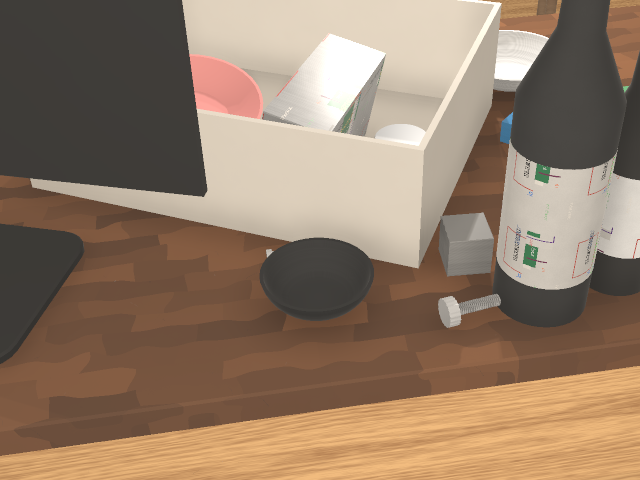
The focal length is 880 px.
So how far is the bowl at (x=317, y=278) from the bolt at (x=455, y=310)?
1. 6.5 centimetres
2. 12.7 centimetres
2.
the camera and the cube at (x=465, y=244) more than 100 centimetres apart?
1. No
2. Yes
1.
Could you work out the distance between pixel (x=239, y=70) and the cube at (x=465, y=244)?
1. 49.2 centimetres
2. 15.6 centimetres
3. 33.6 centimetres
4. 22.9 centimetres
3.
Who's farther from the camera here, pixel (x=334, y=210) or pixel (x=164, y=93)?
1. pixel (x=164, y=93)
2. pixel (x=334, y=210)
2.
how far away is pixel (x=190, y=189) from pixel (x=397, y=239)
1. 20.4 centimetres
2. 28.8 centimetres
1.
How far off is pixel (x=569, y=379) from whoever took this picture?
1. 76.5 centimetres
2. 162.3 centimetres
2.
